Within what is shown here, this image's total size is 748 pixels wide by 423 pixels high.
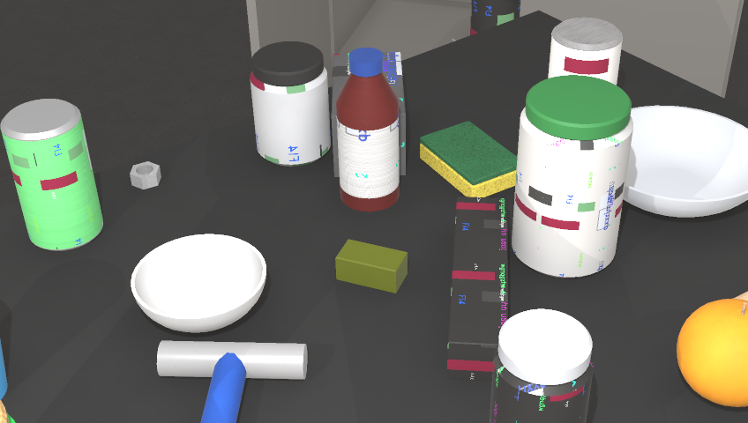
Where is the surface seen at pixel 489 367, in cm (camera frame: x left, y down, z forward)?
(-8.6, 11.7, 78.6)

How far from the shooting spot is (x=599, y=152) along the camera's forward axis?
81.3cm

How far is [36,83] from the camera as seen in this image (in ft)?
9.928

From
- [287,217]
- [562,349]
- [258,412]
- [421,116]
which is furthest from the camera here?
[421,116]

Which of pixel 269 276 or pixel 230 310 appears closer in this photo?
pixel 230 310

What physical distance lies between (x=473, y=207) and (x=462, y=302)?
127 millimetres

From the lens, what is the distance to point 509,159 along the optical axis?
0.997 metres

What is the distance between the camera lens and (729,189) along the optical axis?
979 mm

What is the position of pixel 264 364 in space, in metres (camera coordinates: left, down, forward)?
(0.082, 0.114, 0.785)

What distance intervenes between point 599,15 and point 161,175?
925mm

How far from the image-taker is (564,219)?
2.790 ft

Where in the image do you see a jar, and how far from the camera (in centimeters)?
[542, 369], 65.0 centimeters

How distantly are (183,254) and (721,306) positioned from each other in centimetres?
43.2

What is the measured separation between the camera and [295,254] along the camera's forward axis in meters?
0.926

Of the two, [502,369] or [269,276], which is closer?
[502,369]

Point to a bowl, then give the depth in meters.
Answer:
(199, 282), 0.890 meters

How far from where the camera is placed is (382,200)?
0.972 m

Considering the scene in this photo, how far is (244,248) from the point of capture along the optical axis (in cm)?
88.2

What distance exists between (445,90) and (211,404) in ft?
1.737
